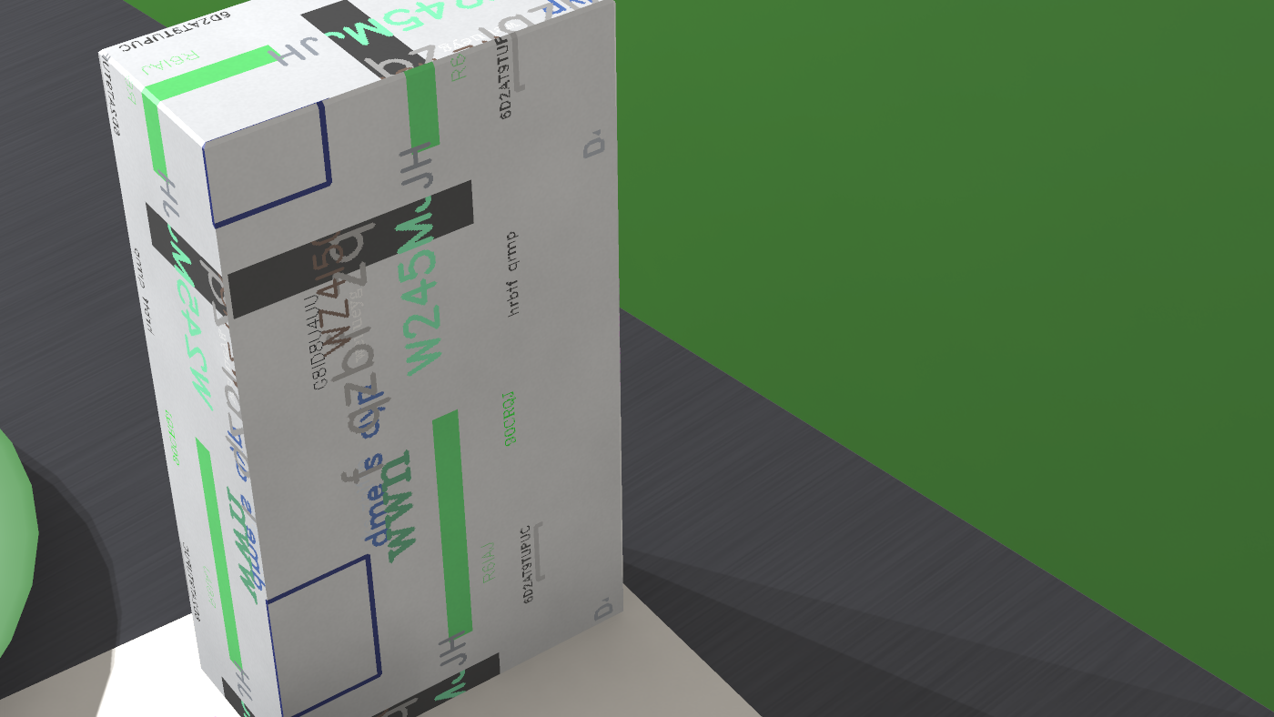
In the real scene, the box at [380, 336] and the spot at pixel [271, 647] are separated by 7.7 cm, point to point.
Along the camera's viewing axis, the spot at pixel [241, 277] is 44.8 cm out.
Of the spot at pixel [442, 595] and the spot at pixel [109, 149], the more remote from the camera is the spot at pixel [109, 149].
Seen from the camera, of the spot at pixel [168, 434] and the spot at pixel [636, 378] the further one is the spot at pixel [636, 378].
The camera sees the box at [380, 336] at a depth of 47.7 cm.
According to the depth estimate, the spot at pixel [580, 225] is 49.6 cm from the camera.
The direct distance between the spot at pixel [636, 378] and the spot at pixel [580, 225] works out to 15.6 cm.
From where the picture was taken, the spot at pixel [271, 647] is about 50.6 cm away.
